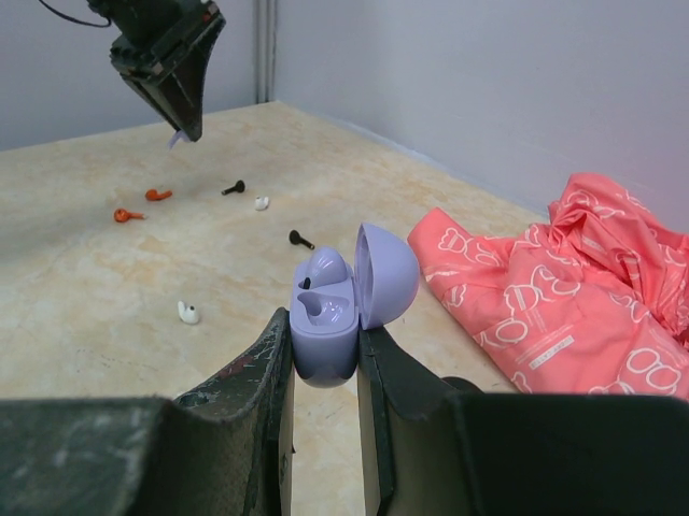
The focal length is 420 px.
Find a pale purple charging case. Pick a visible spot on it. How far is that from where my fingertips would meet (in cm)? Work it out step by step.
Where the fingertips would meet: at (333, 318), depth ≈ 14.9 cm
Pale purple charging case: at (369, 296), depth ≈ 12.3 cm
Forward = object depth - fingertip depth = 12.3 - 14.9 = -2.6 cm
Right of the fingertips ≈ 1.1 cm
Down from the fingertips ≈ -1.0 cm
Straight-line distance = √(forward² + right² + down²) = √((-2.6)² + 1.1² + (-1.0)²) = 3.0 cm
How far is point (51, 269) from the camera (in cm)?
40.6
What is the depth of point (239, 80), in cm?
88.4
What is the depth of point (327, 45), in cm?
79.1
